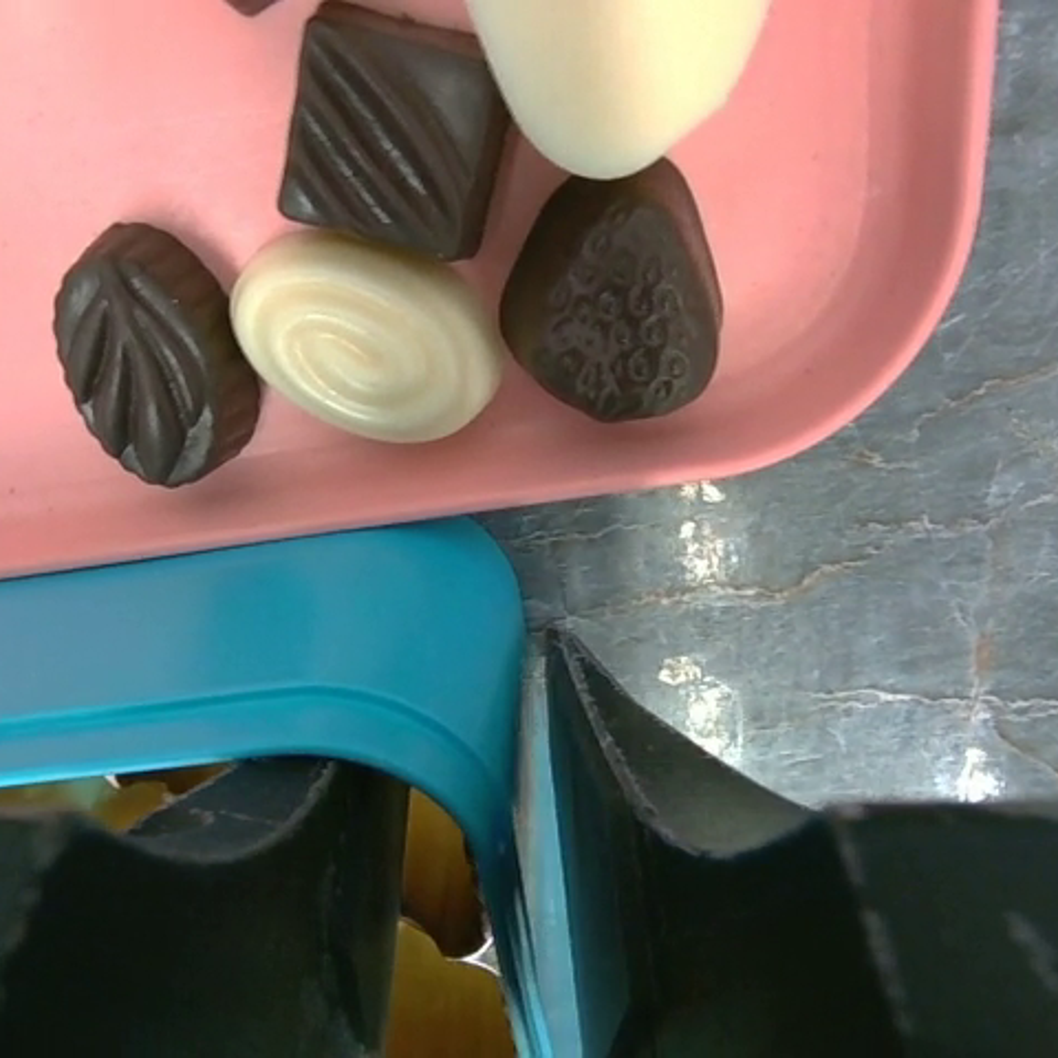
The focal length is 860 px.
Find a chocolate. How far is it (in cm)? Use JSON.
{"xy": [400, 120], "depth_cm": 10.4}
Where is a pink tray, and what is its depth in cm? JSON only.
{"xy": [14, 126], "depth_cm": 11.3}
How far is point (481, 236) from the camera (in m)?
0.115
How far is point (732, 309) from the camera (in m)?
0.118
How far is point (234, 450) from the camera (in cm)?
13.2
